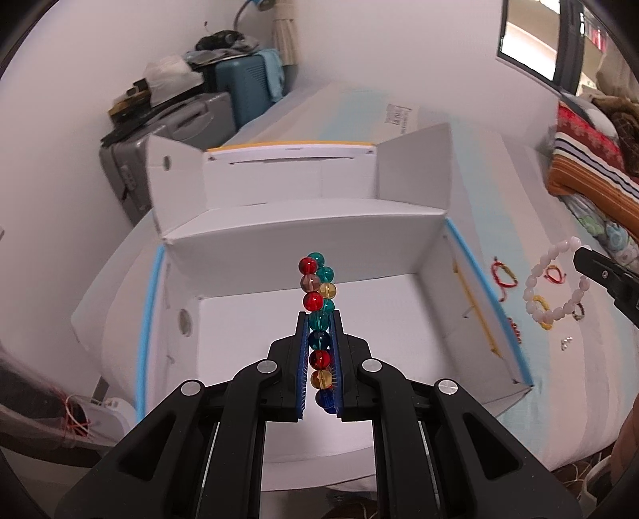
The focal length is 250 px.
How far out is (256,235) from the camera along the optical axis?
250 millimetres

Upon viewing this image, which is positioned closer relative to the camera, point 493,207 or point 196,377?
point 196,377

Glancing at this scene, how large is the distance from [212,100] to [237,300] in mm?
692

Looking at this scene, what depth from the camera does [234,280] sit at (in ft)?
0.986

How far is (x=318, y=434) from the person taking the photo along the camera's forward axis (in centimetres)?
22.1

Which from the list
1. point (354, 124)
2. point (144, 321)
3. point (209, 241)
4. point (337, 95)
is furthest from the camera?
point (337, 95)

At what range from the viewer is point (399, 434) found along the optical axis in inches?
1.87

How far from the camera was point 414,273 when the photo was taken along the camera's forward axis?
36.0 centimetres

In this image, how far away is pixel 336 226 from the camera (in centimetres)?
26.2

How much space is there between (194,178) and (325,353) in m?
0.368

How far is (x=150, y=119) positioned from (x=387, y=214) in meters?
0.708

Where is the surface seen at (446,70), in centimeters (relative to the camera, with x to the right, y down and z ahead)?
(60.2, -89.8, 76.0)

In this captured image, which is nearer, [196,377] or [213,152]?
[196,377]

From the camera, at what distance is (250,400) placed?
6.0 cm

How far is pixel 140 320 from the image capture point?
29.3 cm

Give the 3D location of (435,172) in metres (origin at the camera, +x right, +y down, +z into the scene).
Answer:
(0.158, -0.121, 0.288)

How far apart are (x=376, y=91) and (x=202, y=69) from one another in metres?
0.786
